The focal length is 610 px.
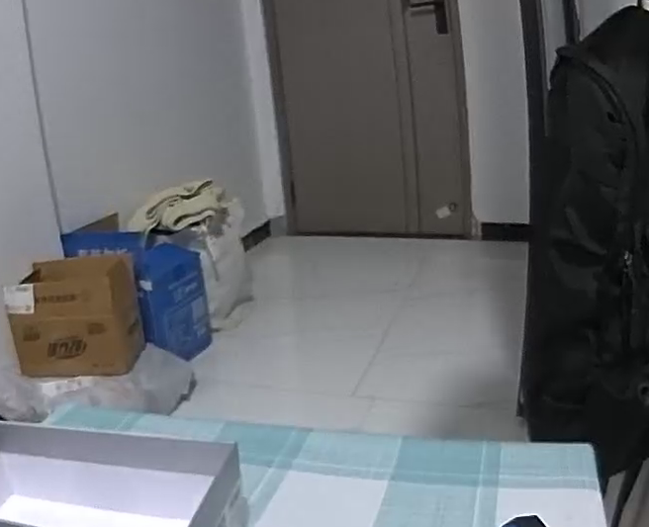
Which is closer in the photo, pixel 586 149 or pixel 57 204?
pixel 586 149

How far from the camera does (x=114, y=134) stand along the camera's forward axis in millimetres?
1664

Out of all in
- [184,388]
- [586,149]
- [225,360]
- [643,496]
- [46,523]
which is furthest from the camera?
[225,360]

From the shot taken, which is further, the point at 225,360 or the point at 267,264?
the point at 267,264

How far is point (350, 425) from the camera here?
4.006 feet

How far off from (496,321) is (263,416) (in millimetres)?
778

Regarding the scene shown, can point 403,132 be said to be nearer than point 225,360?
No

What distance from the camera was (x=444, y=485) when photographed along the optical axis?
1.217 feet

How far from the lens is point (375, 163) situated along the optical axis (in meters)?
2.61

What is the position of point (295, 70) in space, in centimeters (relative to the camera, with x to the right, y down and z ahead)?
(-11.0, -84.8, 258.9)

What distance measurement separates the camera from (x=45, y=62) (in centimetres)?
136.8

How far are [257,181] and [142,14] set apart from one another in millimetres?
1025

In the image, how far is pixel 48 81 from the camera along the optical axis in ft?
4.55

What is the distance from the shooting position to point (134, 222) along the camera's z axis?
1.62 metres

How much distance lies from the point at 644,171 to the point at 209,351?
133.6 cm

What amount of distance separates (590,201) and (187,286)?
1.19 m

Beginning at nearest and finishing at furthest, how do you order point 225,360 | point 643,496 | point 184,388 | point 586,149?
1. point 586,149
2. point 643,496
3. point 184,388
4. point 225,360

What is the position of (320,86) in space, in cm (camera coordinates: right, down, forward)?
(-0.5, -76.9, 258.0)

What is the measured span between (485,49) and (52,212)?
1.77m

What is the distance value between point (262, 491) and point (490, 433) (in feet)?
2.89

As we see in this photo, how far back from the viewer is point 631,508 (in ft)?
2.14

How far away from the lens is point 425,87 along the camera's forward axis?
2449mm

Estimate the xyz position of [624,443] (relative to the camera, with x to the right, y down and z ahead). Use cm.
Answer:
(28.8, 15.8, 50.9)
